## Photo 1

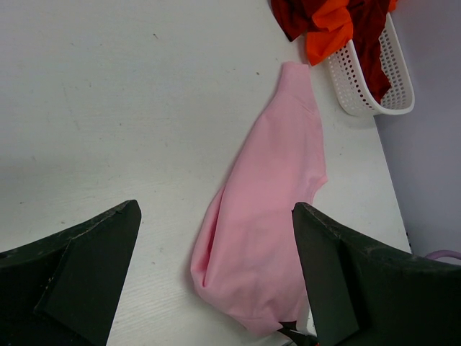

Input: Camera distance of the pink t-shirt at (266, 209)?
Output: 45.9 cm.
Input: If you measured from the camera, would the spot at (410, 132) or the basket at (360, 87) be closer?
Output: The basket at (360, 87).
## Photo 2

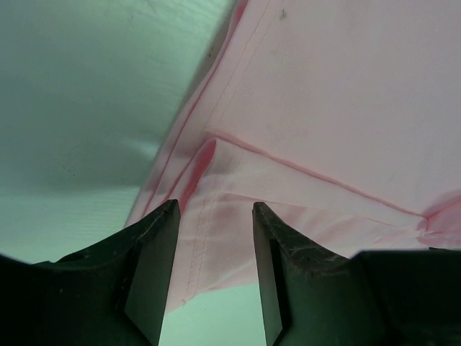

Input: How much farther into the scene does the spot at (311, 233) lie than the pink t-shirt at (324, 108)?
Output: 8.7 cm.
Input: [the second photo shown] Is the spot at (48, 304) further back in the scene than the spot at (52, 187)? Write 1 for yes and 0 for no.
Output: 0
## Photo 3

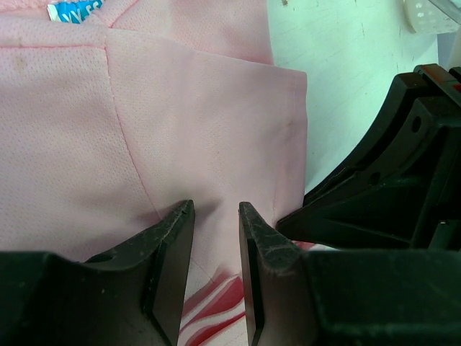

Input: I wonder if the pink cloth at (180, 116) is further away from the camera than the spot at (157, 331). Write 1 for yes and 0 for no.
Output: 1
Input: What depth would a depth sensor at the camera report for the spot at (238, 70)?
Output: 16.7 cm.
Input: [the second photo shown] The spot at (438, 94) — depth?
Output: 21.7 cm.
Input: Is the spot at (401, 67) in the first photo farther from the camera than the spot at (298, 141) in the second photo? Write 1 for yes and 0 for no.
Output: 1
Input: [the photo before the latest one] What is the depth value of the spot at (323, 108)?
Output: 17.4 cm.
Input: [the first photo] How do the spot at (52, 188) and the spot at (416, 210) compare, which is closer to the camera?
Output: The spot at (52, 188).
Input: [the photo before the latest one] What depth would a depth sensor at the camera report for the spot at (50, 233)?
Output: 14.6 cm.
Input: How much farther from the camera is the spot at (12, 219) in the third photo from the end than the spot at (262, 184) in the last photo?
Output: 11.8 cm.
